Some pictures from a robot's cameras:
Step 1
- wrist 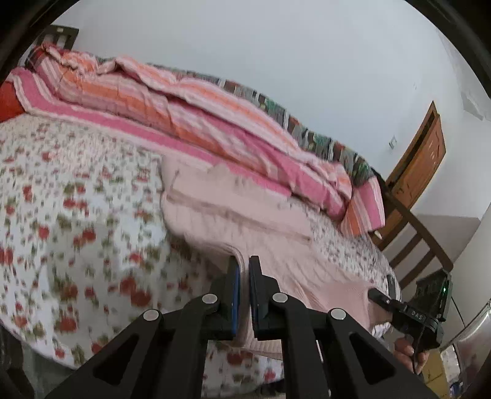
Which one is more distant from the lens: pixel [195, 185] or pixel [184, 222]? pixel [195, 185]
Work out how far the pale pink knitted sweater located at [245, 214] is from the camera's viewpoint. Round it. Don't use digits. thirty-seven centimetres
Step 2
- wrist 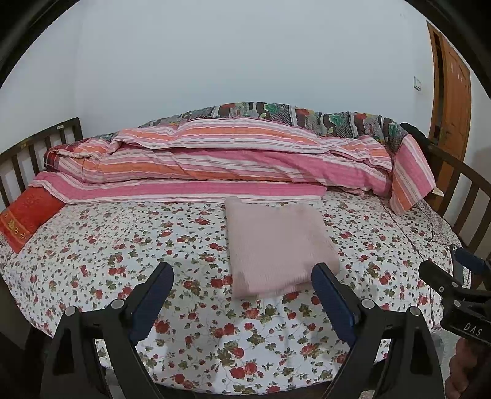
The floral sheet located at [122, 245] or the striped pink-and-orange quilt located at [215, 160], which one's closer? the floral sheet
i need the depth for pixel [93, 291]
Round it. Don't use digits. twenty-seven centimetres
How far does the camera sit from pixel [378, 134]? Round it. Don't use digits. fifty-eight centimetres
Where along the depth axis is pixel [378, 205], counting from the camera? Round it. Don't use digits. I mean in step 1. sixty-eight centimetres
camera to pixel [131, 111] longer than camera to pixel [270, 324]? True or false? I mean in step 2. true
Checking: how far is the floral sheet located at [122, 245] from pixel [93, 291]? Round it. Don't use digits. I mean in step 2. fourteen centimetres
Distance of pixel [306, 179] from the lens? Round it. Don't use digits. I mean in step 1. sixty-eight centimetres
